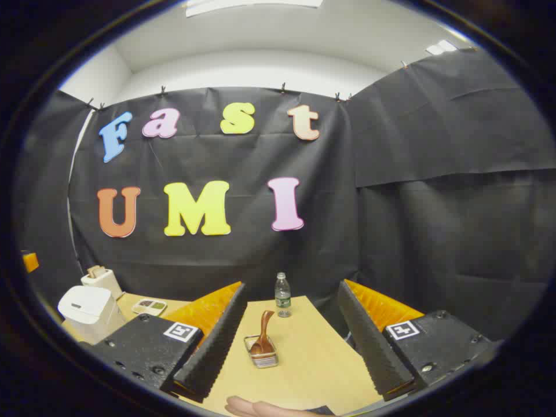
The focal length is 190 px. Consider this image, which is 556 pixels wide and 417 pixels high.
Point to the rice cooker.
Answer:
[86, 310]

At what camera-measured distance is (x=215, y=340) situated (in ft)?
0.218

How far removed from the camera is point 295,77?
40.67 inches

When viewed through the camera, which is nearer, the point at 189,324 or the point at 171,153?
the point at 189,324

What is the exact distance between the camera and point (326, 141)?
0.989 m

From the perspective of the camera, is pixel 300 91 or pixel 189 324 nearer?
pixel 189 324

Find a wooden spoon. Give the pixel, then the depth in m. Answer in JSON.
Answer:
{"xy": [264, 335], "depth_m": 0.378}

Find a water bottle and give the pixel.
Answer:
(282, 295)

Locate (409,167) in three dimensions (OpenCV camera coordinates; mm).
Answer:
(586, -214, 664)

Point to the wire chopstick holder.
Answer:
(263,358)

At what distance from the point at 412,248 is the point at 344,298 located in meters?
0.754

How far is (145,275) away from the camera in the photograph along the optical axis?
729 mm

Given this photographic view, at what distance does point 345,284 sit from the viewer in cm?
13.3

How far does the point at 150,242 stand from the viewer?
76.6 centimetres

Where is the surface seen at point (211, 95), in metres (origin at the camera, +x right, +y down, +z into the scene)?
(-0.406, -0.759, 0.859)

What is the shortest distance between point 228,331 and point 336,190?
3.259ft

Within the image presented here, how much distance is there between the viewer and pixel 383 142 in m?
0.797

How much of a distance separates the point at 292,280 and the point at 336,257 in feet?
0.946

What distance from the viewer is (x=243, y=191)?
911 mm

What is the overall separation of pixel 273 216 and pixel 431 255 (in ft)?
2.501
